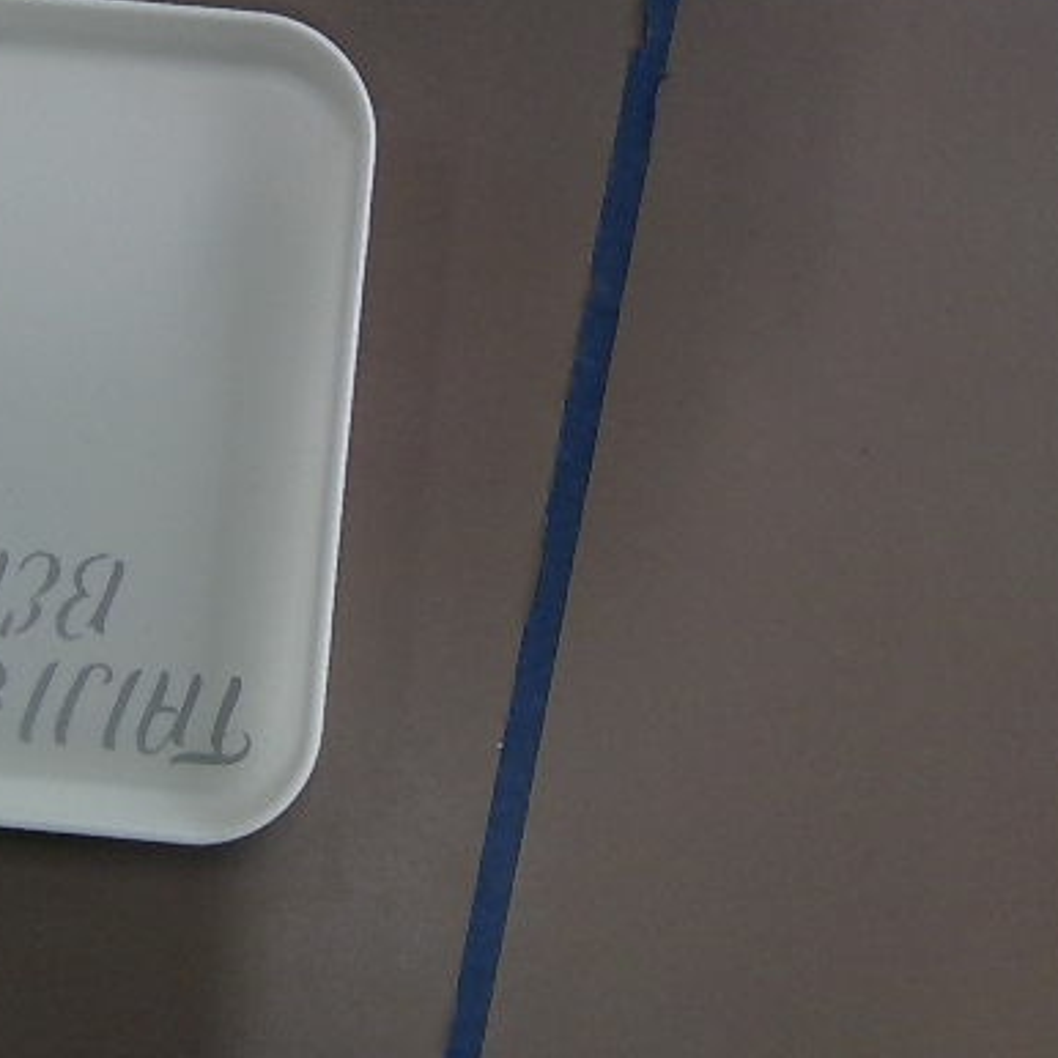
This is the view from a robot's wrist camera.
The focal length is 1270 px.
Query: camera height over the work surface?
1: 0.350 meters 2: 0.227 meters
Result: 1
